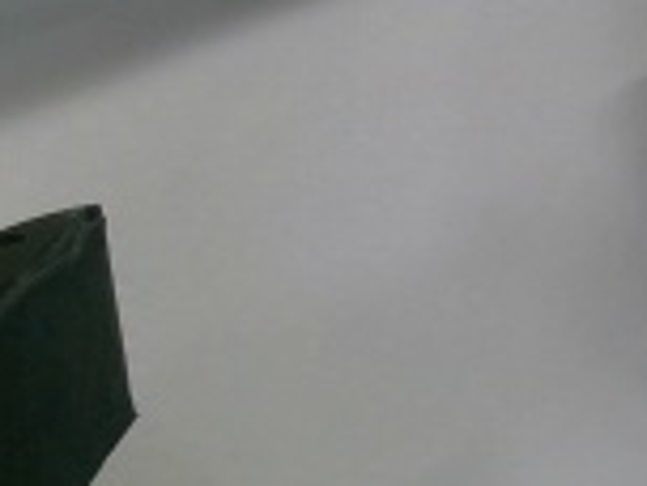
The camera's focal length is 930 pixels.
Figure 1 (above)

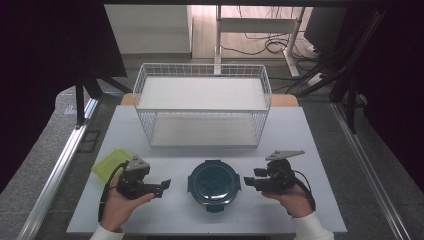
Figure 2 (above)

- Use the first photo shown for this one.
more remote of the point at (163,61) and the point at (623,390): point at (163,61)
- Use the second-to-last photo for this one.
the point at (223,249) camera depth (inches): 7.9
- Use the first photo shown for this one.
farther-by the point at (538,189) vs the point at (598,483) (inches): 1.3
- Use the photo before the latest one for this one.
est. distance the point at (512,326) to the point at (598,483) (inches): 1.5
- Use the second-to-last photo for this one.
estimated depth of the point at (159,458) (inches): 7.1
